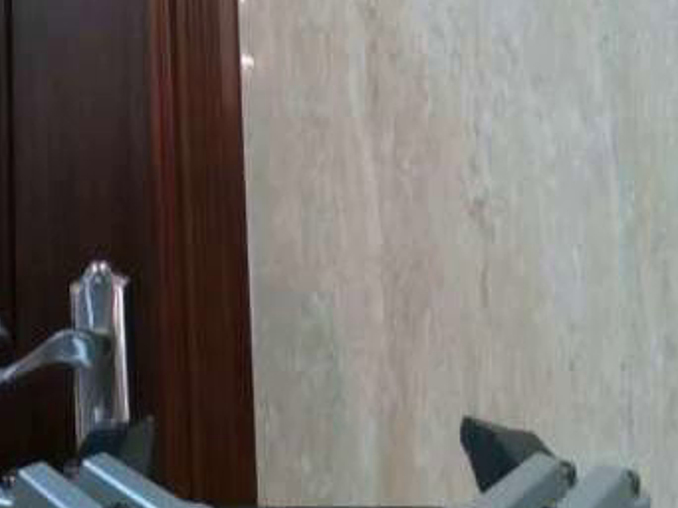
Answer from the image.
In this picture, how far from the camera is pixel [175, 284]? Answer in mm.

373

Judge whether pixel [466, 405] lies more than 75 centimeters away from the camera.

No.

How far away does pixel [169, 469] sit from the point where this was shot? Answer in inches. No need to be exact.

15

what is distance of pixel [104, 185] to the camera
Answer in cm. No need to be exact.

47

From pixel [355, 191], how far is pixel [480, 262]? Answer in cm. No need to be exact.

8

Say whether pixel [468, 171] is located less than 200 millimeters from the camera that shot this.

No.

